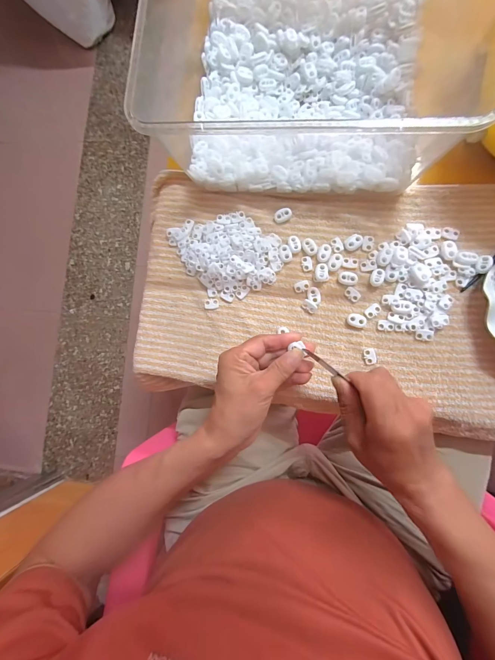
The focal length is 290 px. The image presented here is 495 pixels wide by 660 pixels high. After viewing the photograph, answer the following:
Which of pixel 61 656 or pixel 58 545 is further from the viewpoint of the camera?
pixel 58 545

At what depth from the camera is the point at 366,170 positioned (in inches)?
12.80

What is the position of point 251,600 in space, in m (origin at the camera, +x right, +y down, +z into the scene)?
(0.003, 0.217, 0.233)

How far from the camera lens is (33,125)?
4.539 feet

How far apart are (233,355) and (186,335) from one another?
99mm

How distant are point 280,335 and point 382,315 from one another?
0.127 m

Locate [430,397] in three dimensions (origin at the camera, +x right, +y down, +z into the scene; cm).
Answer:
(20.7, 7.7, 32.9)

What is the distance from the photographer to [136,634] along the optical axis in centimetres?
20.6

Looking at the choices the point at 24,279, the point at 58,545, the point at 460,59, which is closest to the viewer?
the point at 58,545

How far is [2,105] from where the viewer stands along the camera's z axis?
1359 millimetres

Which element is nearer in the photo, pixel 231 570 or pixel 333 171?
pixel 231 570

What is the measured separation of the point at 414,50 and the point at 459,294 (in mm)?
288

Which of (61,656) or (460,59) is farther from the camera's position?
(460,59)

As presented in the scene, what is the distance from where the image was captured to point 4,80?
53.37 inches

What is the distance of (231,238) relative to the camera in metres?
0.367

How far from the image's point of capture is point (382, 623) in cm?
23.9

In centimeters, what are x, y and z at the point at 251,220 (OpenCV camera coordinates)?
(0.5, -13.9, 37.0)

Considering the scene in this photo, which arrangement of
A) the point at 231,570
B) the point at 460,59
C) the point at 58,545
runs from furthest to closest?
the point at 460,59
the point at 58,545
the point at 231,570

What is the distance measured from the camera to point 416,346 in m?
0.333

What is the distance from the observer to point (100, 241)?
0.965 meters

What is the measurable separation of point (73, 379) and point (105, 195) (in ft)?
2.050

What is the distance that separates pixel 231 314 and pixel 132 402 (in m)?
0.677

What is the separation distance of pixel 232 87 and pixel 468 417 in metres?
0.482
